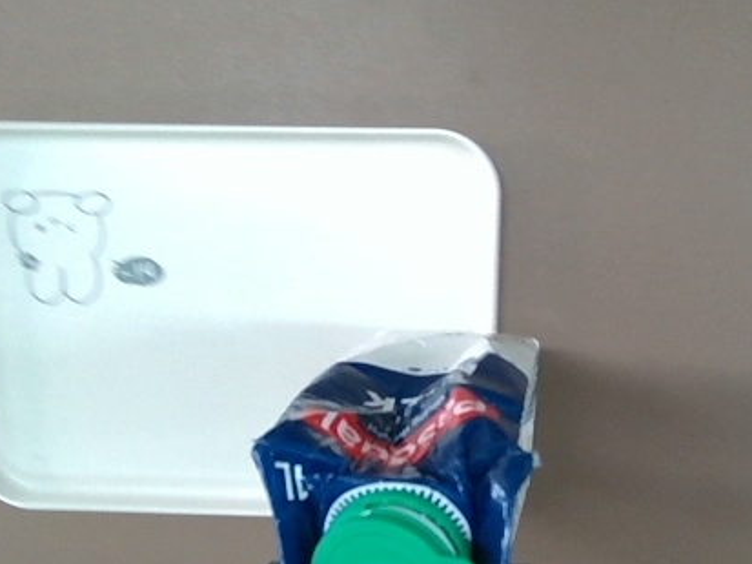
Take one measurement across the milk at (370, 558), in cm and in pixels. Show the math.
Real span ~ 4.4 cm
Edge pixels: (281, 557), (511, 560)
Apparent span = sqrt((511 - 281)**2 + (560 - 557)**2) = 230 px
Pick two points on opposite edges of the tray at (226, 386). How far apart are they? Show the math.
Real span ~ 22.7 cm
Edge pixels: (211, 513), (218, 127)
Apparent span = sqrt((218 - 211)**2 + (513 - 127)**2) = 386 px
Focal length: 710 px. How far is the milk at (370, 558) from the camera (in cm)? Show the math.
Distance = focal length * real span / apparent span = 710 * 4.4 / 230 = 13.6 cm
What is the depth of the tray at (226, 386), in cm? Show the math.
Distance = focal length * real span / apparent span = 710 * 22.7 / 386 = 41.8 cm
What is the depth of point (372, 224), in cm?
39.7
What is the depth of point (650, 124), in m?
0.384
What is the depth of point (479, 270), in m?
0.399
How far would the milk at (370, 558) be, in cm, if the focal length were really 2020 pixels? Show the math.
Distance = focal length * real span / apparent span = 2020 * 4.4 / 230 = 38.6 cm
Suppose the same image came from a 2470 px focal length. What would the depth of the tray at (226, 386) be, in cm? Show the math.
Distance = focal length * real span / apparent span = 2470 * 22.7 / 386 = 145.3 cm
